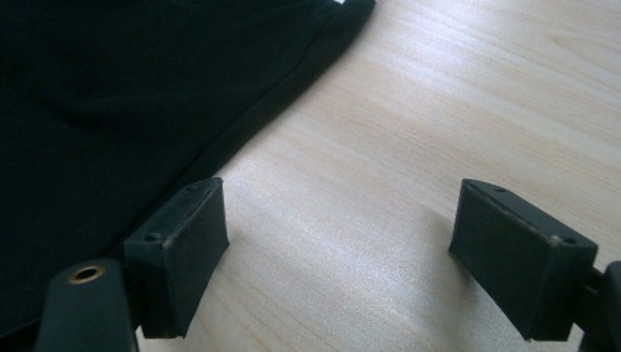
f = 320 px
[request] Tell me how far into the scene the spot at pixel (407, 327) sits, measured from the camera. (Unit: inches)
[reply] Maybe 4.1 inches.
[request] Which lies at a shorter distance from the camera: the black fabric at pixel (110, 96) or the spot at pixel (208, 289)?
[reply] I'd say the spot at pixel (208, 289).
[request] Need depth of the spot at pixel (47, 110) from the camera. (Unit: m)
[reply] Looks like 0.125 metres.
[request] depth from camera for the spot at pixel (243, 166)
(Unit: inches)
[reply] It's roughly 5.2 inches from the lens.
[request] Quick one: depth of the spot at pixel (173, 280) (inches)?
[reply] The depth is 2.5 inches.
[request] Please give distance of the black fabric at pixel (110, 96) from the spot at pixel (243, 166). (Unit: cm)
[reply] Roughly 6.3 centimetres.
